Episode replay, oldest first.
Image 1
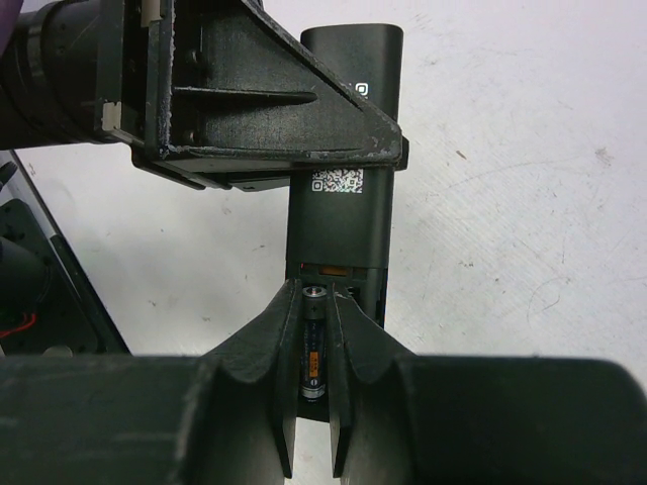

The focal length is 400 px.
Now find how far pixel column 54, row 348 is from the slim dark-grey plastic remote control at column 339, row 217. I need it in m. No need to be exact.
0.31 metres.
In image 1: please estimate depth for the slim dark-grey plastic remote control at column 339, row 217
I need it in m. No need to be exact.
0.14 metres.
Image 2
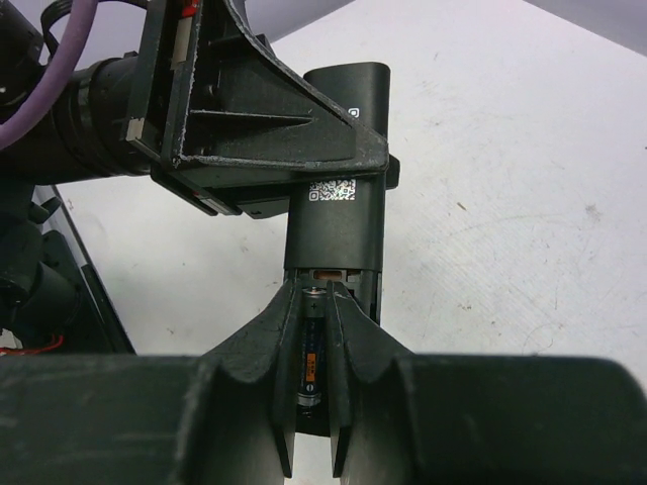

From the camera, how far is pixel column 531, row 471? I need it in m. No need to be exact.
0.03 metres.
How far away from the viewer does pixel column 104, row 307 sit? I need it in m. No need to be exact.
0.39 metres.
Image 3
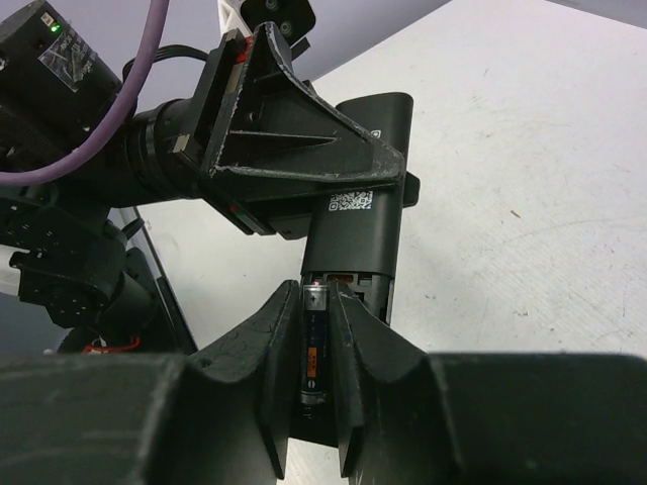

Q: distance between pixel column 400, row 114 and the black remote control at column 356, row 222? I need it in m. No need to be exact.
0.06 metres.
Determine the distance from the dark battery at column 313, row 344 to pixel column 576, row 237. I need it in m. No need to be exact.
0.35 metres.
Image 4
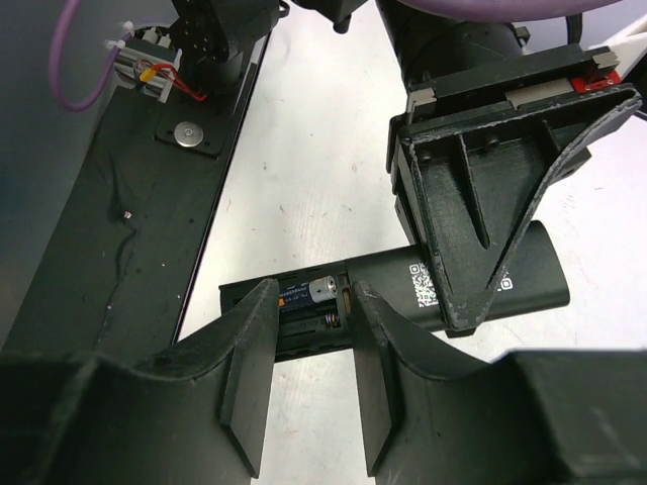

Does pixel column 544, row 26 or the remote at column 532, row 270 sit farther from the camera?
Pixel column 544, row 26.
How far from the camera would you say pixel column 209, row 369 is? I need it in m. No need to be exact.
0.07 metres.
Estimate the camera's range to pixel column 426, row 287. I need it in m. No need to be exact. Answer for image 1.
0.33 metres.
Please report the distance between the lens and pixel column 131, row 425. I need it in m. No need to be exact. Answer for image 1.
0.03 metres.
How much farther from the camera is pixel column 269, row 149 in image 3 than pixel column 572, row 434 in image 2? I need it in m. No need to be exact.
0.15 metres.
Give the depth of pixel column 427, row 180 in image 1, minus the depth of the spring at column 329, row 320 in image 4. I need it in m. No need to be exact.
0.20 metres.
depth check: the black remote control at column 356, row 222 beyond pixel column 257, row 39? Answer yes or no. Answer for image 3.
No.
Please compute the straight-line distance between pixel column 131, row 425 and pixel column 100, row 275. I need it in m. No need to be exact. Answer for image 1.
0.38 metres.
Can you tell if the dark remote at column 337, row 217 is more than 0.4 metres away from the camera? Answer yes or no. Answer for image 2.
No.
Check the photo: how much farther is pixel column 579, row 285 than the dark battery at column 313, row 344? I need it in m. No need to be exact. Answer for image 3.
0.21 metres.
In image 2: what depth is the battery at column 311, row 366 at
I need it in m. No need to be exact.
0.14 metres.
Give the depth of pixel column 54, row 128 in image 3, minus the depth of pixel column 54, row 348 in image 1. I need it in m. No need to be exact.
-0.12 metres.
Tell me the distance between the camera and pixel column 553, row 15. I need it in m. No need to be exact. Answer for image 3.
0.60 metres.
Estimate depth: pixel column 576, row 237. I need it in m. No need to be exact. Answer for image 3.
0.38 metres.
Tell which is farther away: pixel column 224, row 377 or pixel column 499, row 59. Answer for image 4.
Pixel column 499, row 59.
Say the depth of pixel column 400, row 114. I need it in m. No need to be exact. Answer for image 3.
0.18 metres.
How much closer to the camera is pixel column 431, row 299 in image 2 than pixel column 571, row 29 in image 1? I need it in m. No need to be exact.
0.07 metres.
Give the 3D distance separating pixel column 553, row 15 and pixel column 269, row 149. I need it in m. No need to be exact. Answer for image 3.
0.64 metres.
